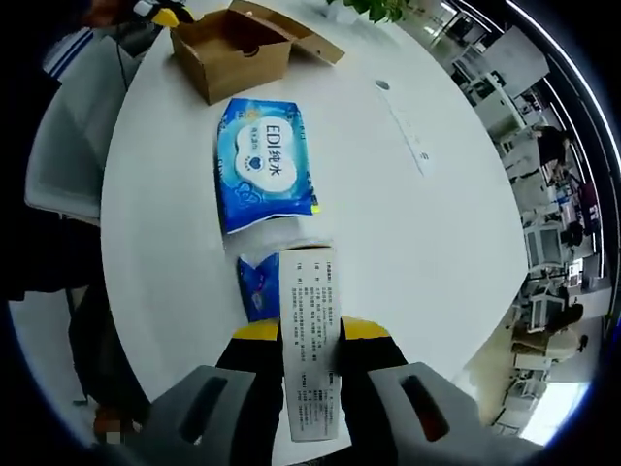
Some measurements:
Say the depth of the bench at pixel (408, 243).
The camera is separated from the bench at pixel (408, 243) by 303 millimetres.
depth from camera for the blue packet at pixel (260, 287)
The blue packet at pixel (260, 287) appears at a camera distance of 190 millimetres.
Which of the spot at pixel (405, 242) and the wipes pack at pixel (264, 165) is at the front, depth-wise?
Between the spot at pixel (405, 242) and the wipes pack at pixel (264, 165), the lens is nearest to the wipes pack at pixel (264, 165).
Estimate how far the spot at pixel (370, 90) lies from the bench at pixel (408, 243) in the physical scene.
The spot at pixel (370, 90) lies at a distance from the bench at pixel (408, 243) of about 340 millimetres.
Length of the straight line joining the spot at pixel (280, 133) and the blue packet at pixel (260, 287)?
The estimated distance from the blue packet at pixel (260, 287) to the spot at pixel (280, 133) is 189 millimetres.
Does the spot at pixel (370, 90) appear closer to the camera than the spot at pixel (236, 251) in this picture?
No
